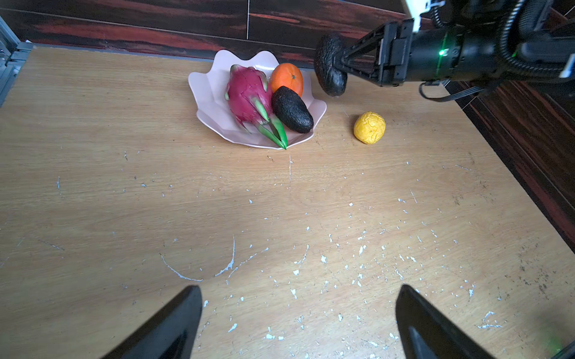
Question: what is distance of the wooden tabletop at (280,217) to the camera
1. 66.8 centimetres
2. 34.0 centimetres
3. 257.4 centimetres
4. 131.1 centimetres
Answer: 2. 34.0 centimetres

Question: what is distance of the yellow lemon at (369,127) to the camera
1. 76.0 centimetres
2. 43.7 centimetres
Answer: 2. 43.7 centimetres

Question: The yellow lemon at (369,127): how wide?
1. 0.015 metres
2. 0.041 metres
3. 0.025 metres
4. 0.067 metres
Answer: 4. 0.067 metres

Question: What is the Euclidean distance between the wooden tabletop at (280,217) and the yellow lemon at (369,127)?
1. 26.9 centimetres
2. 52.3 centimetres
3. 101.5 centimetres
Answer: 1. 26.9 centimetres

